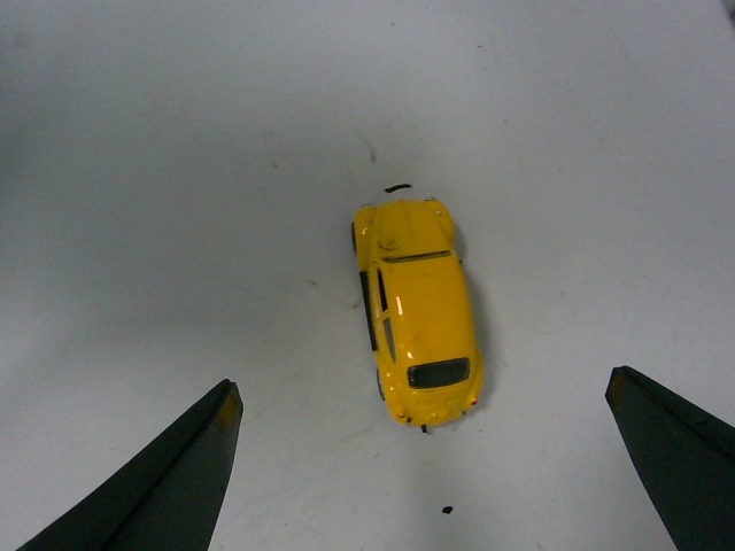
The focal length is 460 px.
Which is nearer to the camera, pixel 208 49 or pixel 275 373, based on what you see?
pixel 275 373

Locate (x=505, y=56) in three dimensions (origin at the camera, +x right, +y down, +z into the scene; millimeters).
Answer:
(85, -138, 278)

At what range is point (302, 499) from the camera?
0.196 m

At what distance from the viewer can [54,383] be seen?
0.199 meters

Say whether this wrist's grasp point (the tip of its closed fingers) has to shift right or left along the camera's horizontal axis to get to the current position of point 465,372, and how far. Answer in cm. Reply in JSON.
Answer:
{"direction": "right", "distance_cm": 3.2}

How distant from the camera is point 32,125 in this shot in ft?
0.767

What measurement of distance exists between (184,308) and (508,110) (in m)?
0.209

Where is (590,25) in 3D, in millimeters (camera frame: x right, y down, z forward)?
(145, -166, 294)

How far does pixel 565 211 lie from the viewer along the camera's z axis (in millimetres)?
249

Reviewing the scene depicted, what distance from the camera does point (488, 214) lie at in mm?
244

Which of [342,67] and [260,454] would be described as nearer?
[260,454]

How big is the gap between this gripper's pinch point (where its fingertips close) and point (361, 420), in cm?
11.5

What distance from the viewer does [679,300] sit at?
241 mm

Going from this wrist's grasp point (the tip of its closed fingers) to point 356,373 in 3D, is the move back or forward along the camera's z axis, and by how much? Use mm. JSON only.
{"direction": "forward", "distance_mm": 113}

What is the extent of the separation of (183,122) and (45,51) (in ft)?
0.291

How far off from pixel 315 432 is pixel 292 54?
207 mm

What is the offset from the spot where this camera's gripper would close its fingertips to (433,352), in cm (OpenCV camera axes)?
(1.8, 0.6, 8.3)

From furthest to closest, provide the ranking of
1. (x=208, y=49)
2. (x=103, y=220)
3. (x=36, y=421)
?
(x=208, y=49) > (x=103, y=220) > (x=36, y=421)

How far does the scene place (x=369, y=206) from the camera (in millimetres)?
215

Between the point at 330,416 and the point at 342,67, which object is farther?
the point at 342,67

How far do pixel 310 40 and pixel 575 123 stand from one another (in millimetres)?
164

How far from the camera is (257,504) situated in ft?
0.634

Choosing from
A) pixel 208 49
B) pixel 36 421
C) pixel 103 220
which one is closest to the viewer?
pixel 36 421

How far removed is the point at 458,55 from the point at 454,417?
21.0 cm

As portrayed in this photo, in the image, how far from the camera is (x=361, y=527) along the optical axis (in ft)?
0.641

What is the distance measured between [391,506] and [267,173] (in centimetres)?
17.0

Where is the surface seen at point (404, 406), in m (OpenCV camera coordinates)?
(0.016, 0.053, 0.194)
